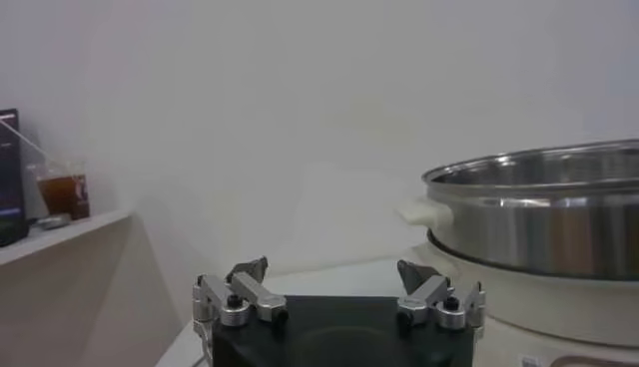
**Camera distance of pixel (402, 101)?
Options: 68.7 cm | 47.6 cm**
68.7 cm

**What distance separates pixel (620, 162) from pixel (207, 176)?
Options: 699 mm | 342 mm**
699 mm

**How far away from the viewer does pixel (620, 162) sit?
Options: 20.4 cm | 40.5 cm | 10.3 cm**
40.5 cm

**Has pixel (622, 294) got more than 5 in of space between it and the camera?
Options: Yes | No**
Yes

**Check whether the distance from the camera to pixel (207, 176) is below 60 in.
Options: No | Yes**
Yes

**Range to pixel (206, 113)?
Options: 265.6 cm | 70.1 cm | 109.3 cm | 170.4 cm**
70.1 cm

